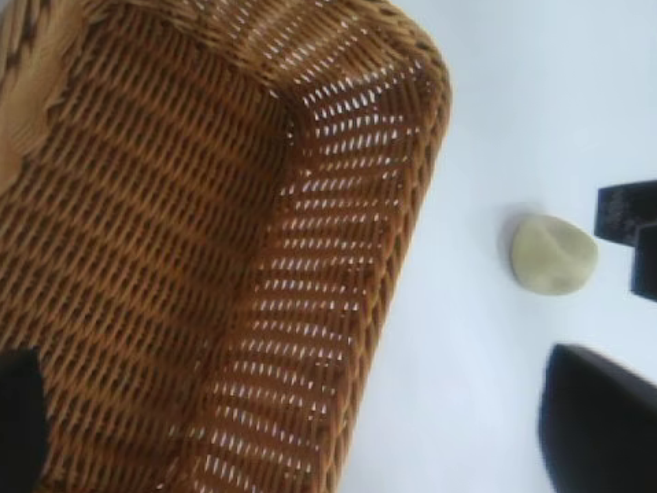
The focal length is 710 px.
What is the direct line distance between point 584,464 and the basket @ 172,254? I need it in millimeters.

About 246 mm

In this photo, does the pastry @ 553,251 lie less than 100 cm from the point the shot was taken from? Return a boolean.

True

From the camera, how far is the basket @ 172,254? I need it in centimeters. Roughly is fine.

About 33 cm

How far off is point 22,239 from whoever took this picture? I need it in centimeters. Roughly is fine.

About 29 cm

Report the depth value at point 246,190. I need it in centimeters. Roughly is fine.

About 35 cm

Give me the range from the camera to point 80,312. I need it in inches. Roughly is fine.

About 12 in

